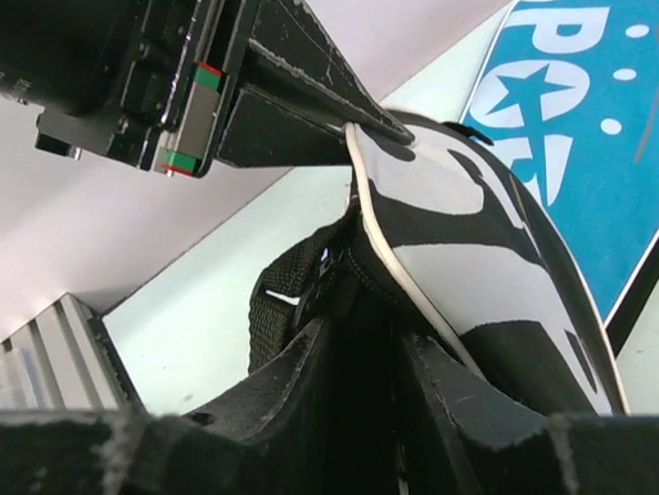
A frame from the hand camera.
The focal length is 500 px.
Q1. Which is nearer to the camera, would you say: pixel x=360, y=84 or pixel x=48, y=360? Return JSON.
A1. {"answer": "pixel x=360, y=84"}

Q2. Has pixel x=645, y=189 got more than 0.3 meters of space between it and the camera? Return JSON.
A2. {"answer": true}

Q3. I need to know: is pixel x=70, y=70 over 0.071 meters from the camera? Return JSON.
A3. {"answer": true}

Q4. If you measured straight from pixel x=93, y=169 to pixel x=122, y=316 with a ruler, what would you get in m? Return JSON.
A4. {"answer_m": 0.140}

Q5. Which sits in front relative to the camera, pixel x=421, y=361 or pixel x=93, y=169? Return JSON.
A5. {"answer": "pixel x=421, y=361"}

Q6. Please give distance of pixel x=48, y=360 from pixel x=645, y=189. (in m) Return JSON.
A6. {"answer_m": 0.535}

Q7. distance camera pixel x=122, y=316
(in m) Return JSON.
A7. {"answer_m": 0.486}

